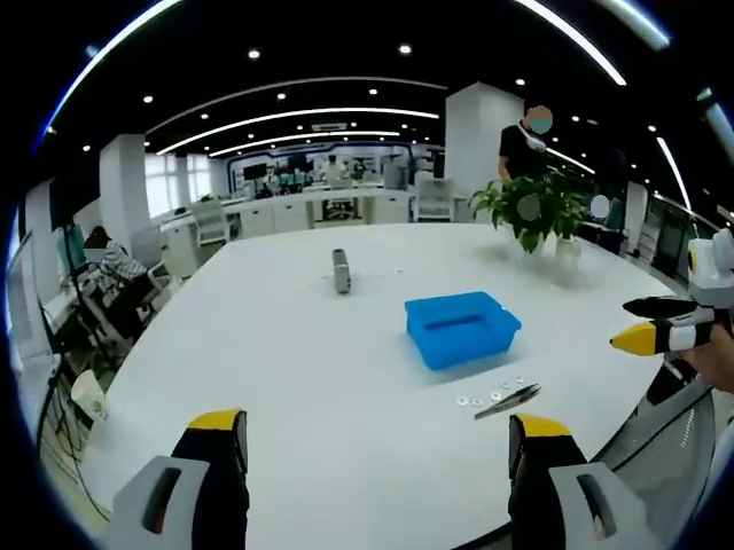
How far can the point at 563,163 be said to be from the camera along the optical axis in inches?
147.10

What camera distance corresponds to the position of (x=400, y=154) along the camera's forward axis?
16.840 feet

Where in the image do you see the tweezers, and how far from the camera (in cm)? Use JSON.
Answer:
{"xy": [509, 401], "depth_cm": 27.8}

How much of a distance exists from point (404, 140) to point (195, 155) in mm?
5275

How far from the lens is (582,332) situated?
39.4cm

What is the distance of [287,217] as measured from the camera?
246.6 centimetres

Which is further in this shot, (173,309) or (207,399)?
(173,309)

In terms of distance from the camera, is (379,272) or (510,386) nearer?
(510,386)

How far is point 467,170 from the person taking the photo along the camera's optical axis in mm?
2967

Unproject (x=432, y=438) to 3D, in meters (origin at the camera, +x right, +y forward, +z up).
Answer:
(0.061, 0.244, -0.164)

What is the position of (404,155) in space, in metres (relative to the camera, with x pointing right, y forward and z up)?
(0.559, 5.095, 3.434)

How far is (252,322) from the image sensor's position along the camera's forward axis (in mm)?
441

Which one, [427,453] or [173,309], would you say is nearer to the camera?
[427,453]

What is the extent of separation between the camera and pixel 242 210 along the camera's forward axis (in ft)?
7.545

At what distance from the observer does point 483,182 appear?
274.0cm

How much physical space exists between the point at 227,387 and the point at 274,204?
8.448ft

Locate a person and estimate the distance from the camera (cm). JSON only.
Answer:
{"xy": [528, 138], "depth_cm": 116.5}

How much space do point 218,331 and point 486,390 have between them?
0.495m

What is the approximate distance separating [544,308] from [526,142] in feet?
4.732

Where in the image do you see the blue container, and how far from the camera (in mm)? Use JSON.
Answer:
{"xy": [461, 328], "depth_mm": 425}
